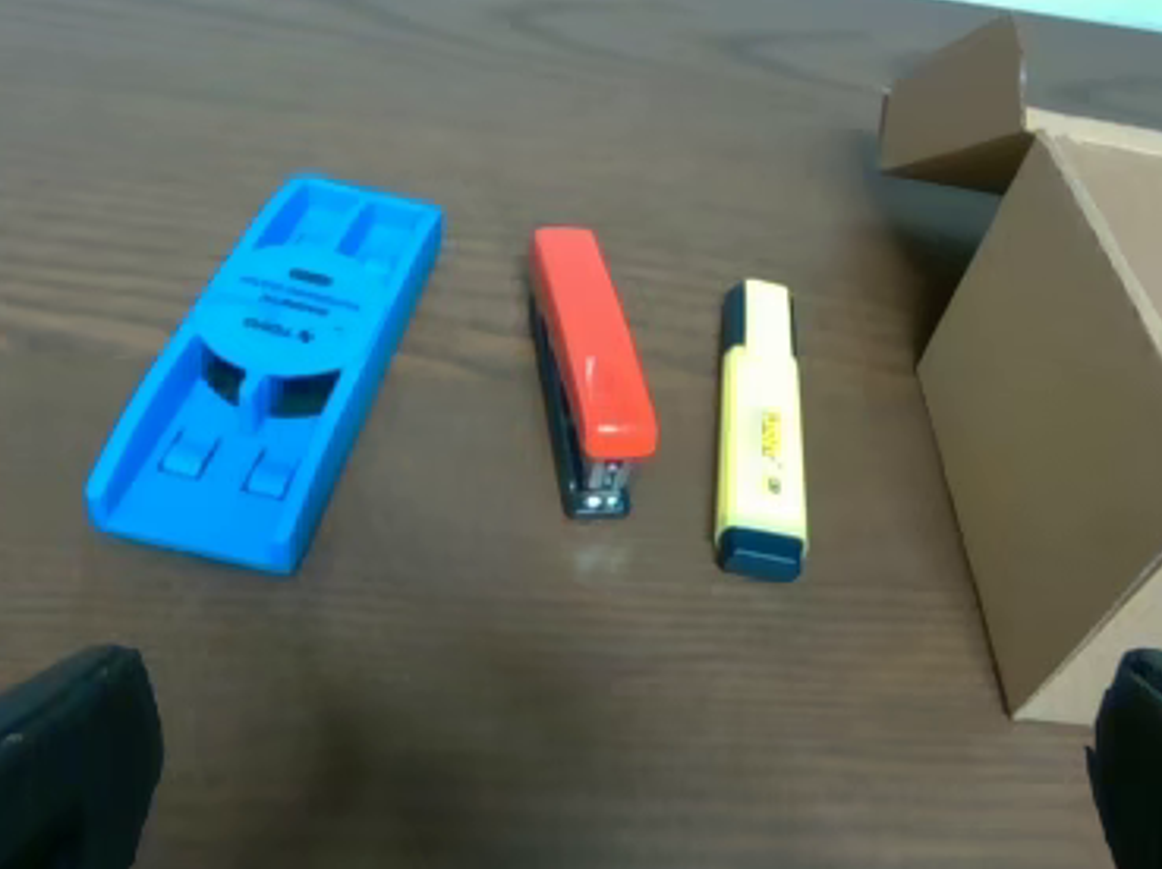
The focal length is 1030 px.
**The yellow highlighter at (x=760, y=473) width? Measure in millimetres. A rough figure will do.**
25

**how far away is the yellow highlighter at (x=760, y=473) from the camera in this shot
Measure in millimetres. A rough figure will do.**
295

